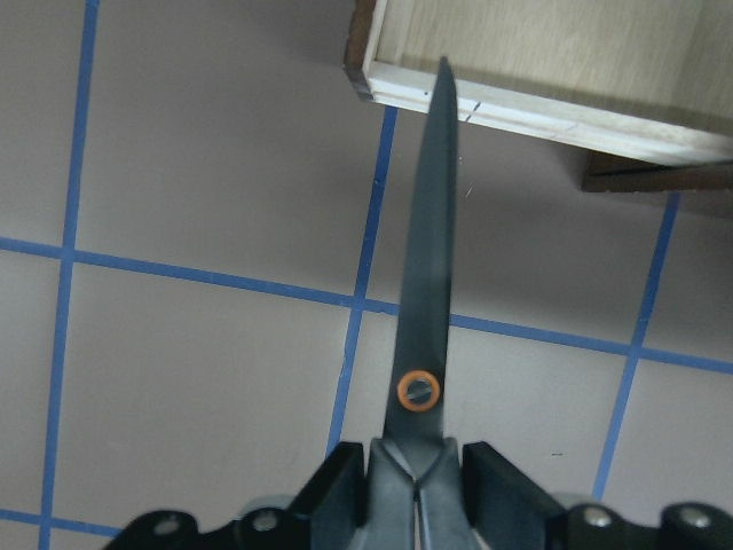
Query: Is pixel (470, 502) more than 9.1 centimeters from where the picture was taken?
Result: yes
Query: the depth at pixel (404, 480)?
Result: I'd say 13.2 centimeters.
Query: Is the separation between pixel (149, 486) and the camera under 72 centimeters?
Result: yes
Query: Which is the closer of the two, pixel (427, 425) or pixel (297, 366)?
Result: That's pixel (427, 425).
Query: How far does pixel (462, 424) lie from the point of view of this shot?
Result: About 45.8 centimeters.
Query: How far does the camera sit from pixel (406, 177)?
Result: I'd estimate 42.6 centimeters.
